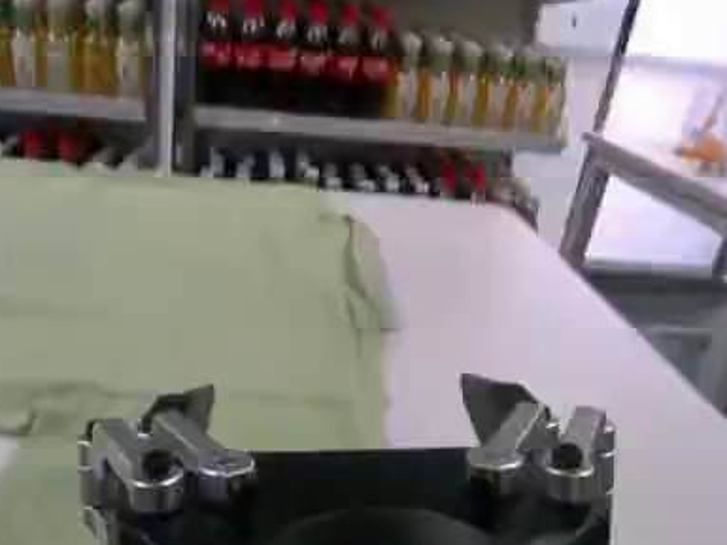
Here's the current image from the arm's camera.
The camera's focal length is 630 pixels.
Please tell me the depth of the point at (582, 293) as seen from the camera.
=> 602 millimetres.
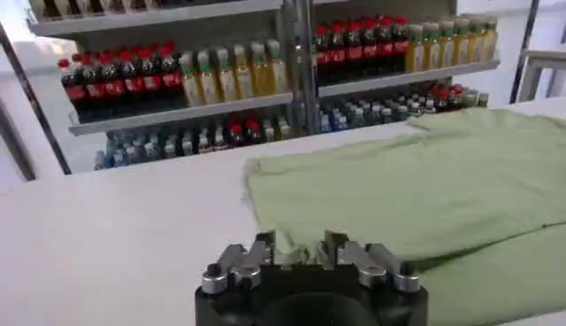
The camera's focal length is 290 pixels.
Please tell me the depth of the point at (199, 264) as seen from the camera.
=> 290 millimetres.
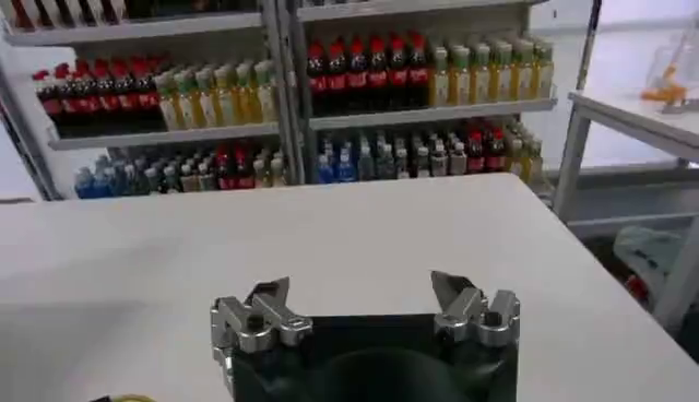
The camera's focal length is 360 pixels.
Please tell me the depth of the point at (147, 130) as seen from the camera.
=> 1321 millimetres.
